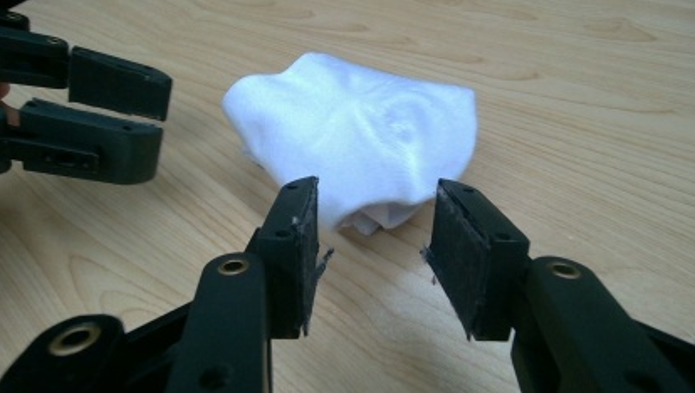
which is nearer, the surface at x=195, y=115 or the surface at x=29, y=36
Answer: surface at x=29, y=36
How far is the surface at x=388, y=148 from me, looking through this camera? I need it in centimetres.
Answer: 13.6
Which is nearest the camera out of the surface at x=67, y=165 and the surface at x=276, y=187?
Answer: surface at x=67, y=165
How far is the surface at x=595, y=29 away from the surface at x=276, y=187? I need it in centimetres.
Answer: 21.9
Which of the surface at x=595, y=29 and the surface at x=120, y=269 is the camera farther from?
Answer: surface at x=595, y=29
